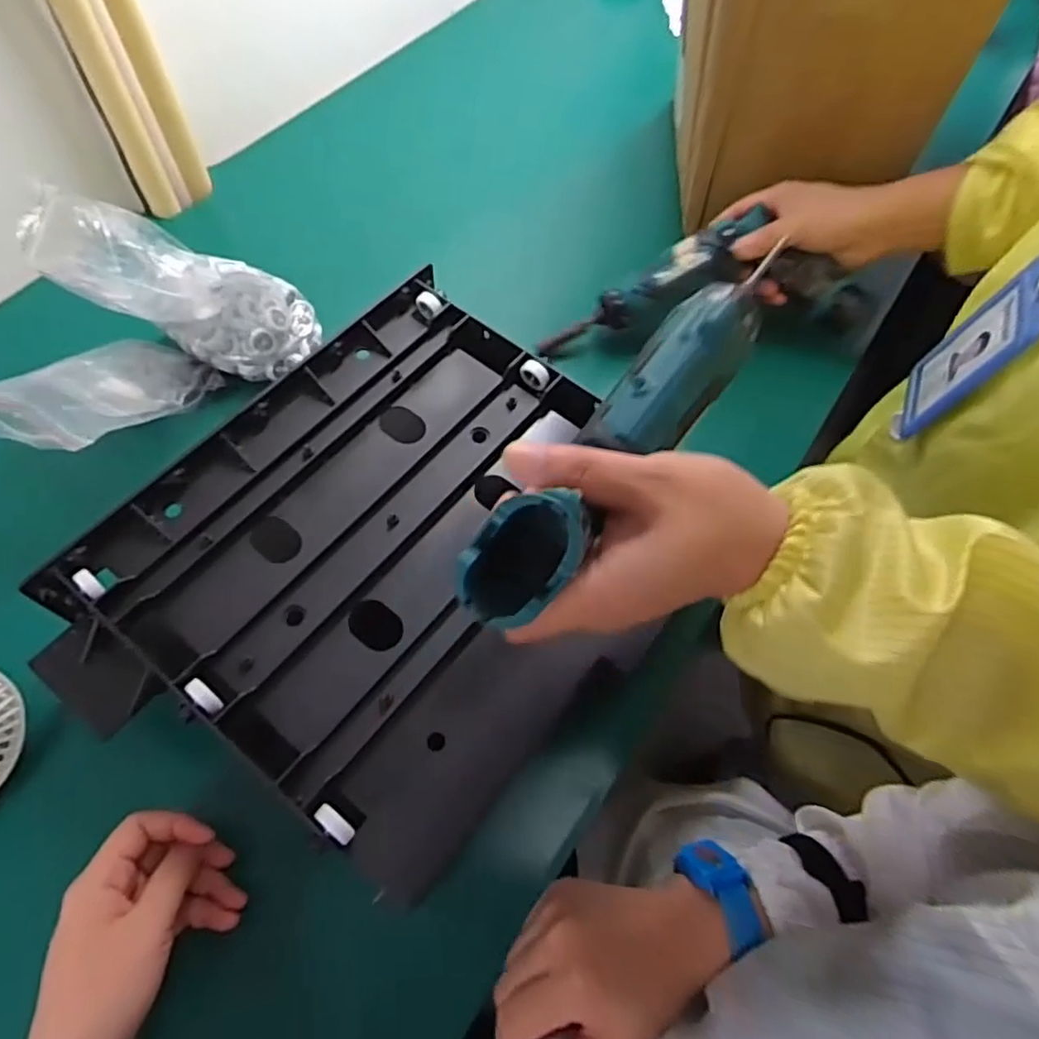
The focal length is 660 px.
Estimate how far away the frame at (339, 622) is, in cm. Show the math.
Edges: (470, 313), (91, 729)
Real size ≈ 35.3 cm
Apparent size = √((470 − 91)² + (729 − 313)²) = 563 px
Depth = focal length × real size ÷ apparent size = 660 × 35.3 ÷ 563 = 41.4 cm
